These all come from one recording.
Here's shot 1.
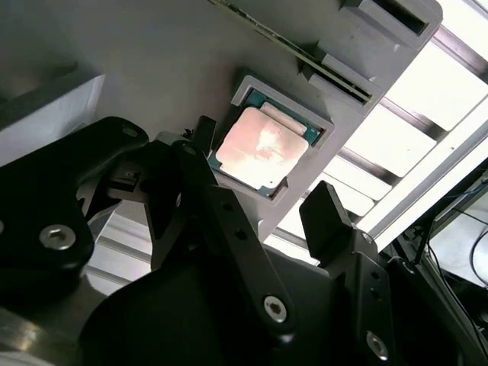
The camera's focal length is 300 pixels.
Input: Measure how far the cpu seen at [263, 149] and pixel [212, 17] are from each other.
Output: Around 72 millimetres.
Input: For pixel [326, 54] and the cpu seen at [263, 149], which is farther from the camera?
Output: The cpu seen at [263, 149].
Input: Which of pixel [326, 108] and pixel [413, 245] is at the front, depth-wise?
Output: Pixel [326, 108].
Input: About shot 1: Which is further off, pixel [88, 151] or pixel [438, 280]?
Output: Pixel [438, 280].
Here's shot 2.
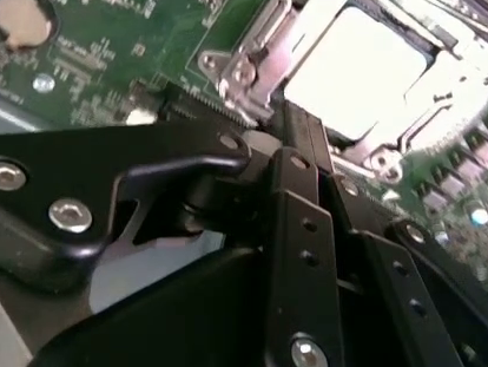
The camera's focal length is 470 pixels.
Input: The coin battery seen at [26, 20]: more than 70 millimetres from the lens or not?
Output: Yes.
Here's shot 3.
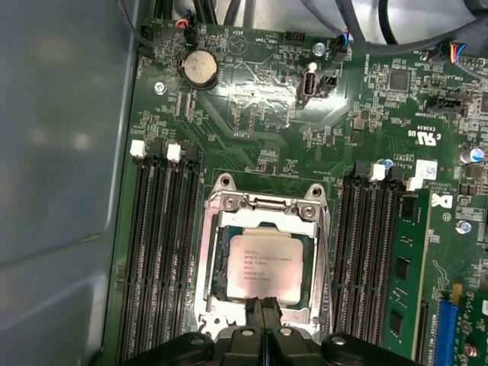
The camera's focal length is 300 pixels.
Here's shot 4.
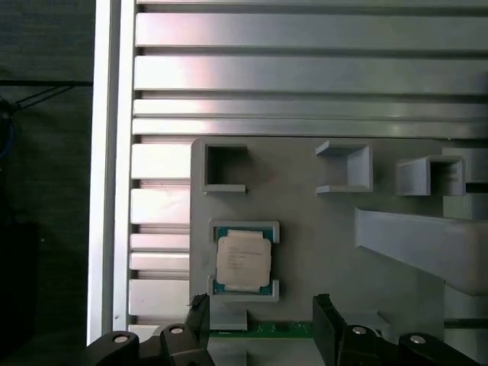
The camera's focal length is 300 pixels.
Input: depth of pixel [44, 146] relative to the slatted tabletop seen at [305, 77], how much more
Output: Around 850 millimetres.
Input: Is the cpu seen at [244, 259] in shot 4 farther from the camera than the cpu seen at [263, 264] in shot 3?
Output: Yes.
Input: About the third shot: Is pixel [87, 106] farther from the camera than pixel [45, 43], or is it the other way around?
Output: Pixel [87, 106].
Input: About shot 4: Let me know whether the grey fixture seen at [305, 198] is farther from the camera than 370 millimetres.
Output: No.
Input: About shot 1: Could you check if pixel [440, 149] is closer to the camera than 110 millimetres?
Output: No.
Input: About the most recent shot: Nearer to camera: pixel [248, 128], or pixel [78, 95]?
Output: Pixel [248, 128].
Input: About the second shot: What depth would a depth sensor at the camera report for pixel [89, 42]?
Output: Around 180 millimetres.
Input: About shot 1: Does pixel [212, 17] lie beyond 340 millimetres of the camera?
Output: No.
